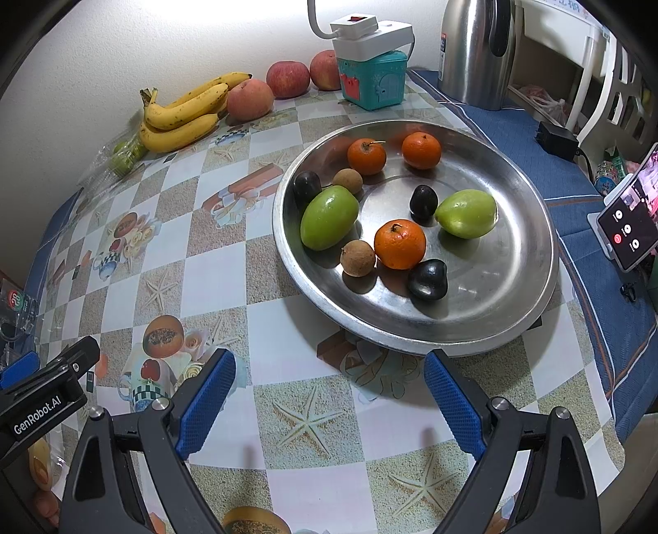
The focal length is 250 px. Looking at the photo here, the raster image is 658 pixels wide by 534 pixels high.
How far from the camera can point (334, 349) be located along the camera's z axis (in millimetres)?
165

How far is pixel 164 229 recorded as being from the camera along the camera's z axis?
241 millimetres

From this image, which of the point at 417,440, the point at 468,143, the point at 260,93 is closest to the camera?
the point at 417,440

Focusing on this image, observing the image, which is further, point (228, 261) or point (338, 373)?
point (228, 261)

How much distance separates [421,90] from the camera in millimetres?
312

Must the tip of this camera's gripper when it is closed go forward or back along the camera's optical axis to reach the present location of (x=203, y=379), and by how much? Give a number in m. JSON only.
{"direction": "back", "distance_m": 0.049}

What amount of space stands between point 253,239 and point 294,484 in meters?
0.198

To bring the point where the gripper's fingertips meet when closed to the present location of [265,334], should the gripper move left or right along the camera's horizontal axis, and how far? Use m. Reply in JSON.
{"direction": "left", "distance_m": 0.046}

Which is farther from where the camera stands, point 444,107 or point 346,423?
point 444,107

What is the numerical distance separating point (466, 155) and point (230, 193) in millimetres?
254

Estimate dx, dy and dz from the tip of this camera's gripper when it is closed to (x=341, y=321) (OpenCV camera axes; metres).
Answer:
(0.007, -0.015, 0.010)

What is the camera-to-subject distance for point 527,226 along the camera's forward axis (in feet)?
0.549

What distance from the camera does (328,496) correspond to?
4.74 inches

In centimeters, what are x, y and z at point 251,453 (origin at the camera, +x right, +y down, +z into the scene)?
(-5.2, 11.7, 13.8)

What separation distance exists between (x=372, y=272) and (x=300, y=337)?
70 mm

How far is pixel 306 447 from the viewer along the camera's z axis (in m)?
0.138

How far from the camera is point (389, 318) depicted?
0.161 m

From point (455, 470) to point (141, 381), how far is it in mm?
258

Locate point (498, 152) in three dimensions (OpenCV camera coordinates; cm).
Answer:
(17.0, -13.0, 18.4)

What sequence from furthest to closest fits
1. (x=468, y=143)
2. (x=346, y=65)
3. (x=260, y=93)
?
(x=260, y=93) > (x=346, y=65) > (x=468, y=143)

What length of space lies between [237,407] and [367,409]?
90 millimetres

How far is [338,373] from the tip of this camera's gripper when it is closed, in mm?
37

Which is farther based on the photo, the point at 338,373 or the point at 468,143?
the point at 468,143

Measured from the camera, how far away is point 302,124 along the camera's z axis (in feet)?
0.929

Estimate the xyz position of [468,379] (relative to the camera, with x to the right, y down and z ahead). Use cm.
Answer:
(5.3, 3.7, 8.0)

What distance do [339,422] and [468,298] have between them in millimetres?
125

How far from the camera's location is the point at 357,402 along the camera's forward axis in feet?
0.484
